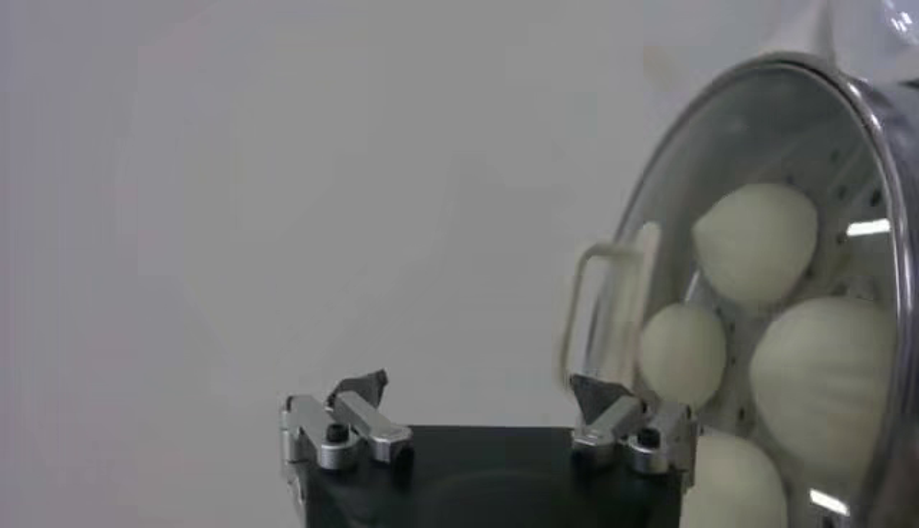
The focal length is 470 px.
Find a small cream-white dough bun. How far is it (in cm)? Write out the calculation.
Location: (754, 233)
Opposite edges: (713, 286), (803, 196)
Size in pixels = sqrt((803 - 713)**2 + (286 - 196)**2) = 127 px
True size ~ 7.3 cm
Distance from the camera = focal length * true size / size in pixels = 470 * 7.3 / 127 = 27.0 cm
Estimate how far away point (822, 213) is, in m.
0.271
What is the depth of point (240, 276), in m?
0.557
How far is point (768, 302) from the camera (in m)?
0.283
